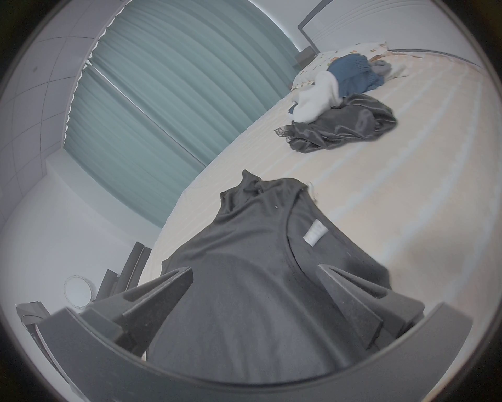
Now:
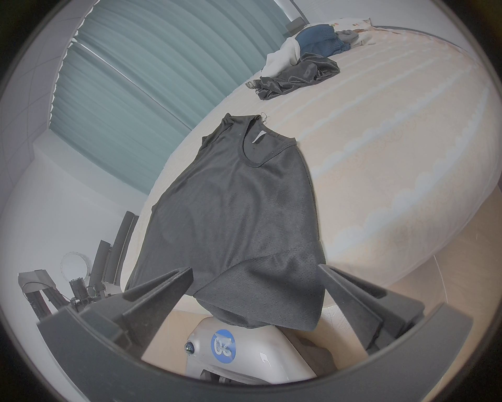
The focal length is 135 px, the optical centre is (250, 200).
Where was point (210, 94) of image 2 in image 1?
[223, 128]
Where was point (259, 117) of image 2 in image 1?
[305, 188]
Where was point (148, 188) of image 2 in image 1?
[160, 221]
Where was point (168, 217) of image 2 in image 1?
[185, 297]
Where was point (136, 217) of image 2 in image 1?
[147, 249]
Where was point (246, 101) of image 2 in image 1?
[270, 146]
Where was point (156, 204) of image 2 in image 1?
[167, 260]
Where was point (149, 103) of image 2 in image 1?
[162, 137]
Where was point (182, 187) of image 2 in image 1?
[199, 261]
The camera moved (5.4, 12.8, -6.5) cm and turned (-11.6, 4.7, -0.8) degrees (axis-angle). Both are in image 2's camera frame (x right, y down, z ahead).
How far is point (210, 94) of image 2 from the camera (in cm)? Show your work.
Match in image 1: (223, 128)
Lens distortion: too large to triangulate
Depth ≈ 124.3 cm
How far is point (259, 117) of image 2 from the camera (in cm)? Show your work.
Match in image 1: (305, 188)
Lens distortion: too large to triangulate
Depth ≈ 29.0 cm
